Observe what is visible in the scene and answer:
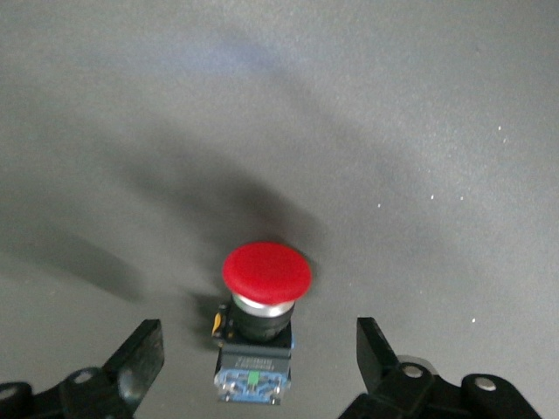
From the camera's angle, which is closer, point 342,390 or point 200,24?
point 200,24

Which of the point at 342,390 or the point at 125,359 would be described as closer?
the point at 125,359

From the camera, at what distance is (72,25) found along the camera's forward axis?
0.125 meters

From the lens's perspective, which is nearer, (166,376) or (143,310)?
(143,310)

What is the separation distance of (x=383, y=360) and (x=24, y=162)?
166mm

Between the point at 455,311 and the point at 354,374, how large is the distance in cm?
7.0

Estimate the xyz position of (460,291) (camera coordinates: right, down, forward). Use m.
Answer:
(0.095, 0.042, 0.180)

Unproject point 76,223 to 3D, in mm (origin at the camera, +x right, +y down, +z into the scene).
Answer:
(-97, 5, 158)

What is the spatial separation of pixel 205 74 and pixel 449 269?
14.9cm

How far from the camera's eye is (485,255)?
171 mm

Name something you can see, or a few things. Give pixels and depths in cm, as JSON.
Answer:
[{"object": "red button", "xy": [262, 306], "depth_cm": 14.3}]

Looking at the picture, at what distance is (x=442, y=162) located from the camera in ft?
0.495

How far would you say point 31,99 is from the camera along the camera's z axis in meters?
0.135

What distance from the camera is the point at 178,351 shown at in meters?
0.192

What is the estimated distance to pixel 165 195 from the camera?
0.504 feet

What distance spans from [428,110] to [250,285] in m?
0.104

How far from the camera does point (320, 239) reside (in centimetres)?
16.5

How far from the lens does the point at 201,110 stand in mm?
139
